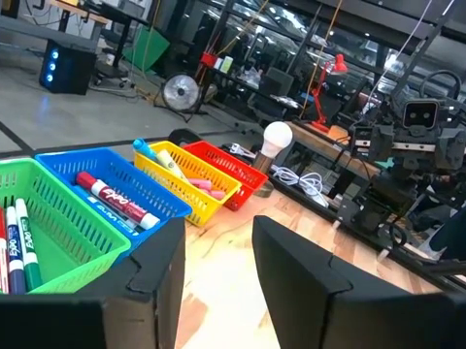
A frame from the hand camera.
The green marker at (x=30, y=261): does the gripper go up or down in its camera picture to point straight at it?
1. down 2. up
1. down

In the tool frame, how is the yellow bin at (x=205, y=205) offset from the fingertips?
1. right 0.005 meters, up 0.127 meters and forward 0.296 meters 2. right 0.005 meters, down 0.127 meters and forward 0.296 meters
2. right 0.005 meters, down 0.127 meters and forward 0.296 meters

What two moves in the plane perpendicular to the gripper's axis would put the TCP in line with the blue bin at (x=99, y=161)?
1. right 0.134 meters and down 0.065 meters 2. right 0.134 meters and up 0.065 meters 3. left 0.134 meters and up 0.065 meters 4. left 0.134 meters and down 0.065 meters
4. left 0.134 meters and down 0.065 meters

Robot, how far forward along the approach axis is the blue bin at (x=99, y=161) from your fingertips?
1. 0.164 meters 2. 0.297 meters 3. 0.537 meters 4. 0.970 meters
2. 0.297 meters

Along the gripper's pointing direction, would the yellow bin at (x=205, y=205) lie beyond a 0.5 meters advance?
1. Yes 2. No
2. No

